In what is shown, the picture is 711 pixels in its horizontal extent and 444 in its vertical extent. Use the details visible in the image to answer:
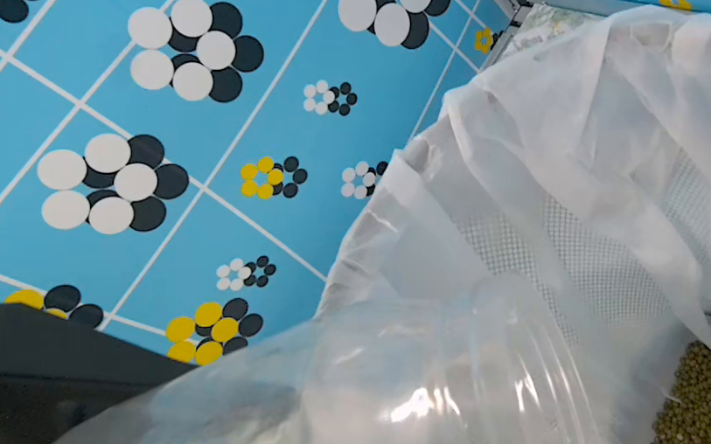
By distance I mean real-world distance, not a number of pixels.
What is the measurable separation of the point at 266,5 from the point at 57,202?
250 mm

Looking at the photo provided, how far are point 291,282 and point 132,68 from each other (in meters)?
0.28

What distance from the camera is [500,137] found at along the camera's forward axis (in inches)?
9.99

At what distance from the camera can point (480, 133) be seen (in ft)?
0.83

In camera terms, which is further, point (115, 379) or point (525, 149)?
point (525, 149)

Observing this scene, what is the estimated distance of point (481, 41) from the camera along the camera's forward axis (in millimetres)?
717

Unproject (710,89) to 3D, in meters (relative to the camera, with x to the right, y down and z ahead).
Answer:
(0.132, -0.046, 0.193)

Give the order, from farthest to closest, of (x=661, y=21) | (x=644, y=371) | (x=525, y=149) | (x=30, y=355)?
(x=644, y=371)
(x=525, y=149)
(x=661, y=21)
(x=30, y=355)

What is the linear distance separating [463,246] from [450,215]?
0.02 metres

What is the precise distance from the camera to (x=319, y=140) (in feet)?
2.22

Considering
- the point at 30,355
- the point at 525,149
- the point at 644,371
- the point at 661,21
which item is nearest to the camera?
the point at 30,355

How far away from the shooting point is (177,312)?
2.253 feet

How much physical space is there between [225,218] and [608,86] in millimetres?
505

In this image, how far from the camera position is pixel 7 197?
22.77 inches

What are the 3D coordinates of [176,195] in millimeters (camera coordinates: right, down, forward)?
(-168, -28, 637)

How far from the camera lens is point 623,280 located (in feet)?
1.07

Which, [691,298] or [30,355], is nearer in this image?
[30,355]

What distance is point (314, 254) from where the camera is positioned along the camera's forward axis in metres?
0.73

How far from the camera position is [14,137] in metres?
0.56

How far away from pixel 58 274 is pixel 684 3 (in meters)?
0.64

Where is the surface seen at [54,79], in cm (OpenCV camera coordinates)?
(-24.3, -11.6, 55.4)

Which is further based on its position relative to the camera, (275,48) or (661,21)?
(275,48)

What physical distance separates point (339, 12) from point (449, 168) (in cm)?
41.6
